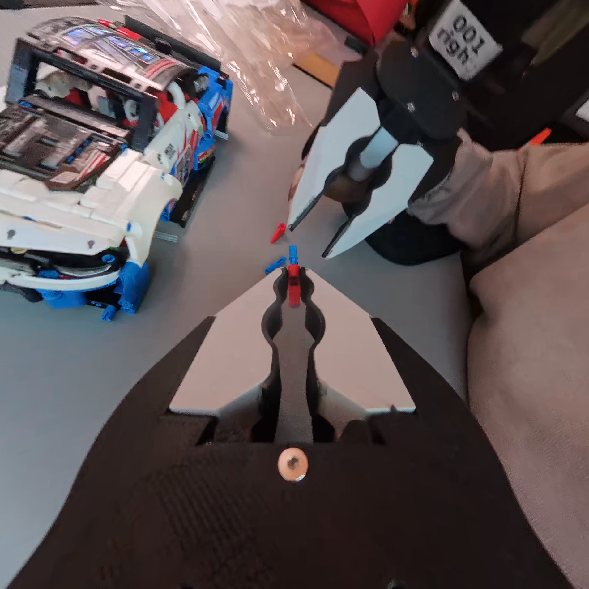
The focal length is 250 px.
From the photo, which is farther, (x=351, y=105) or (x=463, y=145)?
(x=463, y=145)

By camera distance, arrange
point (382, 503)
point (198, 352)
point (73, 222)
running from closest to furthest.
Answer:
point (382, 503), point (198, 352), point (73, 222)

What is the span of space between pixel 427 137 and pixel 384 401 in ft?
0.597

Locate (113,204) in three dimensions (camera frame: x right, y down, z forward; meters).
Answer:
(-0.094, -0.047, 0.129)

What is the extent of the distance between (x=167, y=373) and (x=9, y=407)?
10.0cm

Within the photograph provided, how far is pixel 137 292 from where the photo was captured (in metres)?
0.143

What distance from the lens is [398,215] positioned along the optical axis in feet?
0.964

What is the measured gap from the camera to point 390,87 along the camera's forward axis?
0.161 m

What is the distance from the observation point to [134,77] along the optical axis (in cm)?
15.6

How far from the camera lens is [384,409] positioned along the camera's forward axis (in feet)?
0.212

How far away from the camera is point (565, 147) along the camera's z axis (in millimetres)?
258

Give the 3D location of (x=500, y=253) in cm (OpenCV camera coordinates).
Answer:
(24.6, -4.9, 29.8)

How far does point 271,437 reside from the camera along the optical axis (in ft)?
0.464

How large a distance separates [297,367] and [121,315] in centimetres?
11.3

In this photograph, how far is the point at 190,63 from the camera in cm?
24.2

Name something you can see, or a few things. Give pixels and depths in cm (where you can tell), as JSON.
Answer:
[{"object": "blue pin", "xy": [275, 264]}, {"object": "clear plastic bag", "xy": [254, 61]}, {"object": "small red connector", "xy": [294, 287], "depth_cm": 14.3}]

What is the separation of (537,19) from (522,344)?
0.198 m

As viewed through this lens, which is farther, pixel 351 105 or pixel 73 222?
pixel 351 105
